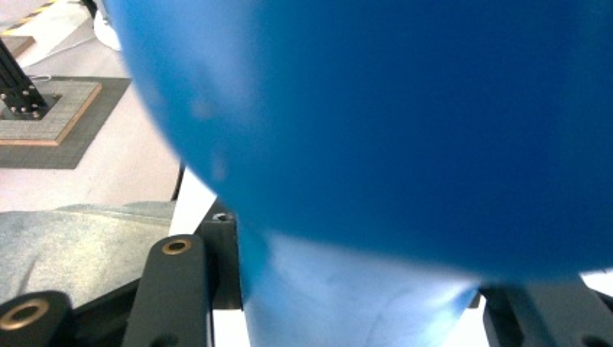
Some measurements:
**Question:** How far away does the spot at pixel <20, 281> sit from the point where this was shot?
**Answer:** Approximately 28.3 cm

**Question:** i need the depth for the spot at pixel <146, 197>
**Answer:** Approximately 106.8 cm

**Question:** The spot at pixel <158, 282> is how far from the camera?
**Answer:** Approximately 6.4 cm

**Question:** farther from camera: the spot at pixel <117, 116> or the spot at pixel <67, 62>?
**Answer:** The spot at pixel <67, 62>

**Question:** What's the z-distance of the spot at pixel <116, 304> from the camera?
**Answer:** Approximately 6.8 cm

**Question:** In this picture, how far from the camera is the spot at pixel <104, 165>?
**Answer:** Approximately 115.4 cm

